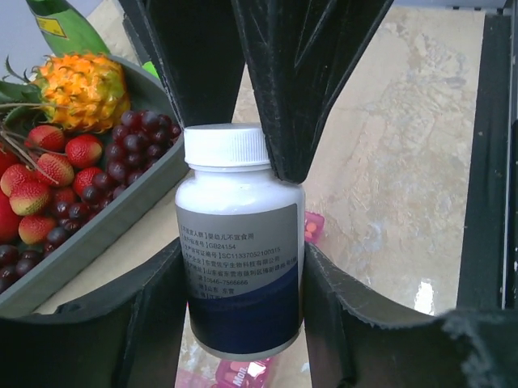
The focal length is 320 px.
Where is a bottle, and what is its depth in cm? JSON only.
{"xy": [239, 216], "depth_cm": 10.2}
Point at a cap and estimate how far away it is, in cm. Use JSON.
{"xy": [218, 145], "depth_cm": 10.2}
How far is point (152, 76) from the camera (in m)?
0.39
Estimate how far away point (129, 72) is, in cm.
41.6
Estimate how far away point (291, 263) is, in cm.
11.5
